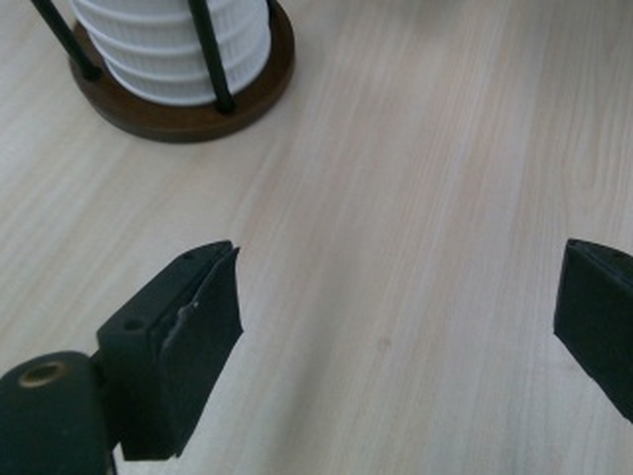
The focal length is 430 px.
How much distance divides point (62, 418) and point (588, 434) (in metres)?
0.187

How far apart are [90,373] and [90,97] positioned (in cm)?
17.7

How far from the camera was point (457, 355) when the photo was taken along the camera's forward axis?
0.175 m

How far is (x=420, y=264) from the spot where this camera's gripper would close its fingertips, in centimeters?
8.3

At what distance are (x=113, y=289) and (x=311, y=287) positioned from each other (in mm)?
80

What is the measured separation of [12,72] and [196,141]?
3.84 inches

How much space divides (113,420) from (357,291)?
12.4 cm

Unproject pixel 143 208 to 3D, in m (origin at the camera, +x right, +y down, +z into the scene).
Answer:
(-0.075, -0.013, 0.196)

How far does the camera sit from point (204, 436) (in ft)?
0.532

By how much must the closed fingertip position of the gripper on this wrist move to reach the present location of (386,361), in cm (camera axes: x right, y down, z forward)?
(0.9, 4.3, 6.1)

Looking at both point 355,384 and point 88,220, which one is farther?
point 88,220

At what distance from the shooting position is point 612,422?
6.51 inches

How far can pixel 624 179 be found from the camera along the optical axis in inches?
8.36

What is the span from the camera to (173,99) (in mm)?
202

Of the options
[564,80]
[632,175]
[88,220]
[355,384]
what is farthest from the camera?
[564,80]

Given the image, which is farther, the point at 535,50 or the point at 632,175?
the point at 535,50

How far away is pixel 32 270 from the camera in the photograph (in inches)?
7.26

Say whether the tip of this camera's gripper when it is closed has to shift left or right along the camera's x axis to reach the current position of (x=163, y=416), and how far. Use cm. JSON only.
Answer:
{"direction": "left", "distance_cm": 4.5}

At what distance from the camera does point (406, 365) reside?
0.173 meters

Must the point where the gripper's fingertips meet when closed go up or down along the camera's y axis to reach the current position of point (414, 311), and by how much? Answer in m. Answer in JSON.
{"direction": "down", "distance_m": 0.024}

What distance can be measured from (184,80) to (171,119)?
21mm

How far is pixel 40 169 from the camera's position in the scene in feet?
0.663

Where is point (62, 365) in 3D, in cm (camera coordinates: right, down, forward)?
(-3.8, 1.9, 6.8)

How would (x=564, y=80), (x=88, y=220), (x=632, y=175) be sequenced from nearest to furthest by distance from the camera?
(x=88, y=220) → (x=632, y=175) → (x=564, y=80)

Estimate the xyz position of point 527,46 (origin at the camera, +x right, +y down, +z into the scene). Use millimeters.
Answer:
(127, -115, 246)

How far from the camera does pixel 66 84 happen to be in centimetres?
22.0

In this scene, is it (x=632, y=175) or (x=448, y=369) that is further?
(x=632, y=175)
